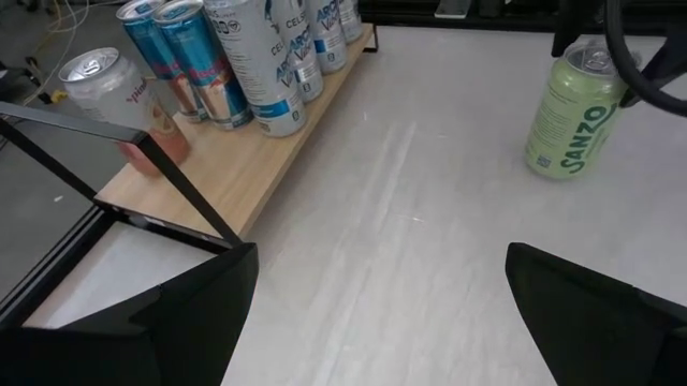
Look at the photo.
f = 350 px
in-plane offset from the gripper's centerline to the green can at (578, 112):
Right by 18.1 centimeters, up by 2.4 centimeters
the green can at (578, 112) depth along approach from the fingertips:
19.6 centimeters
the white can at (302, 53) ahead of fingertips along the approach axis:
30.8 centimeters
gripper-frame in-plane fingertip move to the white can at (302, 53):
Left by 5.9 centimeters, up by 7.4 centimeters
